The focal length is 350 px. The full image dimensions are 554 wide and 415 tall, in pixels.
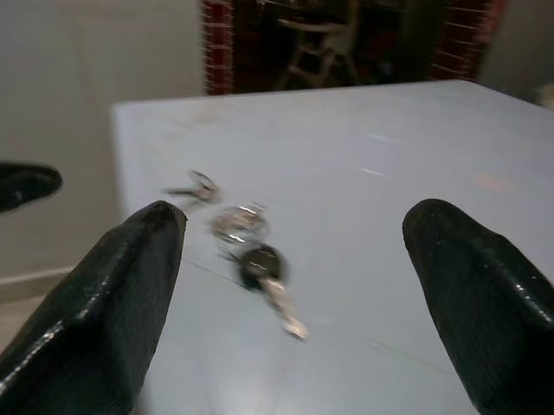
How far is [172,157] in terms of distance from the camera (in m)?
0.408

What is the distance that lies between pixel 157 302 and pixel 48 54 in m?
0.986

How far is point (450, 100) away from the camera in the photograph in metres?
0.842

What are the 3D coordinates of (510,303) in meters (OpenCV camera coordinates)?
(0.042, 0.017, 0.061)

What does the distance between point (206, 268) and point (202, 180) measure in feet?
0.433

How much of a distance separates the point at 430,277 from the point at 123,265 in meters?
0.071

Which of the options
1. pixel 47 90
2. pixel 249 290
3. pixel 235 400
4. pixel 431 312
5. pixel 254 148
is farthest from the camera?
pixel 47 90

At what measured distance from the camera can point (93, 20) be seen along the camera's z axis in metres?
0.819

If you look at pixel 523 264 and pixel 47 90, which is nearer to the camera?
pixel 523 264

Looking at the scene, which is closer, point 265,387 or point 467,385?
point 467,385

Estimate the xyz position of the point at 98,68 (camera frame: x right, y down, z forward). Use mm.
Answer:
(-440, -341, 858)

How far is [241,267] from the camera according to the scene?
256 millimetres

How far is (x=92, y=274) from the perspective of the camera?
0.206 feet

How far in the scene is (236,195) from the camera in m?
0.343

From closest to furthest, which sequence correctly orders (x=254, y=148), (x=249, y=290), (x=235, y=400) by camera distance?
1. (x=235, y=400)
2. (x=249, y=290)
3. (x=254, y=148)

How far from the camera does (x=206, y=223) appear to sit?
0.303 metres

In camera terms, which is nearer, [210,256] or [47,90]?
[210,256]

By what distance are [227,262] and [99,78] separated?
2.660 ft

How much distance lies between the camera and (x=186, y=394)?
18.2 cm

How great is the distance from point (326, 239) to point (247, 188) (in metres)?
0.105

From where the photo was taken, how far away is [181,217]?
0.337 feet

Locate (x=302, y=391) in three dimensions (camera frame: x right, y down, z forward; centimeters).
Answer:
(1.4, 9.9, 18.7)
